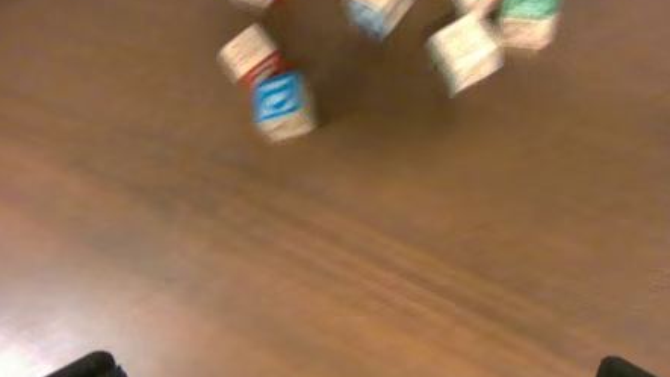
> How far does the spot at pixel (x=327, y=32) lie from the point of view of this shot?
Around 0.371 m.
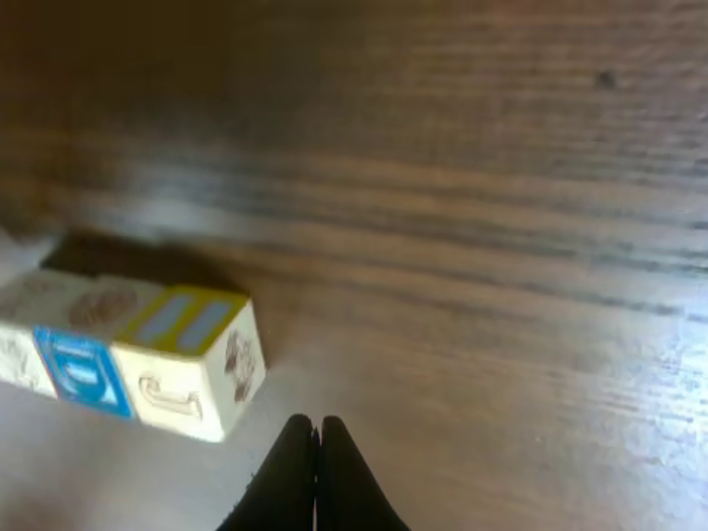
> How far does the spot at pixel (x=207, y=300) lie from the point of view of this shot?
Around 0.139 m.
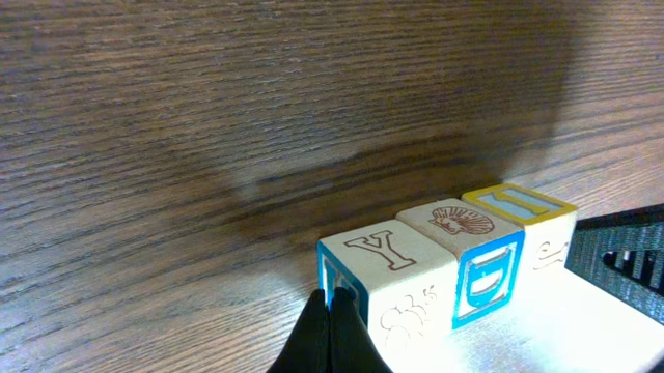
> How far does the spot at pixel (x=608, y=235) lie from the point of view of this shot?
Around 0.122 m.
